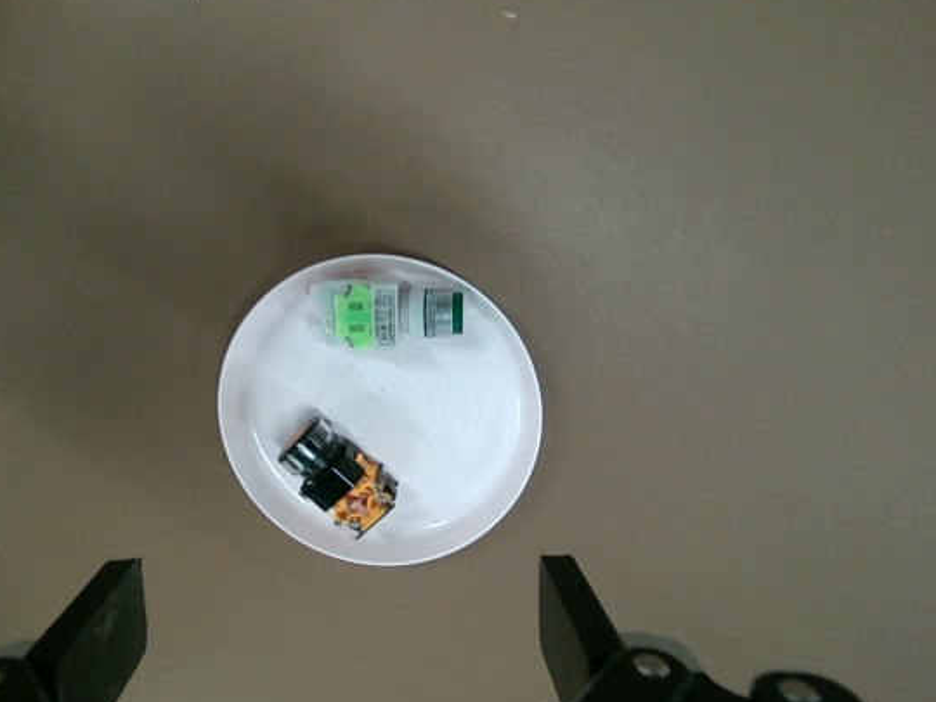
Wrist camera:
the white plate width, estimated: 7.4 inches
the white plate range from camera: 15.3 inches
